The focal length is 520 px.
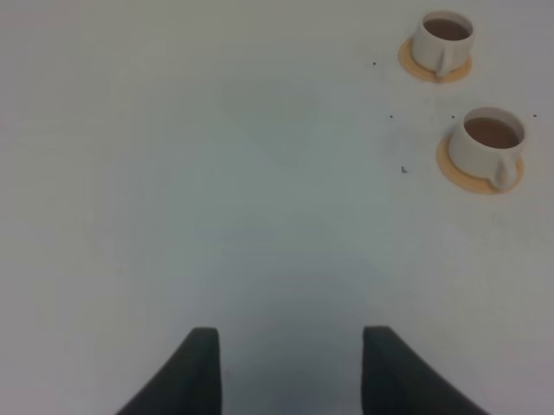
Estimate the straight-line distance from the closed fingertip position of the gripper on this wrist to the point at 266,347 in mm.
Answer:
200

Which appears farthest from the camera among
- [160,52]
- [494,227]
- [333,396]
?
[160,52]

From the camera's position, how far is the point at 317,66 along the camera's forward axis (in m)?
0.455

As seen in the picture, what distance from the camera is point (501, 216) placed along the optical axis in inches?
14.76

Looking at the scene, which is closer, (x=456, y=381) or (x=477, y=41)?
(x=456, y=381)

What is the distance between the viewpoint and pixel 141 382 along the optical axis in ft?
0.995

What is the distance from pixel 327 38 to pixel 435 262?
9.23 inches

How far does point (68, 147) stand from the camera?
39.6 cm

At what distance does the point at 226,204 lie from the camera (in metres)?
0.372

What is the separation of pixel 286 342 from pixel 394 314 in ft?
0.232

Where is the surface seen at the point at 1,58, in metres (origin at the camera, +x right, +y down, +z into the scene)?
(-0.237, -0.129, 0.447)

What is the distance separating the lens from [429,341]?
0.321 metres

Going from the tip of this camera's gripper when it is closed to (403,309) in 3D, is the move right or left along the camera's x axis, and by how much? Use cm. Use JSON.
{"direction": "right", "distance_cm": 7.4}

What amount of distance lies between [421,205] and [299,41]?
0.195 meters

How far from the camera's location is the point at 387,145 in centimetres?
40.8

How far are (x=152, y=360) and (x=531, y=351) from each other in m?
0.227

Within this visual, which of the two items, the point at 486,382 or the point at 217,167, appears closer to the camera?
the point at 486,382

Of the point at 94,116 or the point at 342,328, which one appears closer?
the point at 342,328

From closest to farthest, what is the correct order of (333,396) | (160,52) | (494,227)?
(333,396) < (494,227) < (160,52)

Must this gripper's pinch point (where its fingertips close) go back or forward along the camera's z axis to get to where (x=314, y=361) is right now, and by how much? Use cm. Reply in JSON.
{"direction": "forward", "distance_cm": 18.9}

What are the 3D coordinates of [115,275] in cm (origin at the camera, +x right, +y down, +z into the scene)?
(-10.7, 4.2, 34.0)

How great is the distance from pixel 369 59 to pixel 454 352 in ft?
0.861

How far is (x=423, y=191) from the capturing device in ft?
1.262

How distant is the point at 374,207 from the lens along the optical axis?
0.375m

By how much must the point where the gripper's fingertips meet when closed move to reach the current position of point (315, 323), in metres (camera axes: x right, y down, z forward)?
(0.018, 0.040, 0.202)

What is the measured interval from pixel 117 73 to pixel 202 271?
0.662ft

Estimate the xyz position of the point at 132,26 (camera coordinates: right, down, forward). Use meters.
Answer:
(-0.134, -0.166, 0.475)
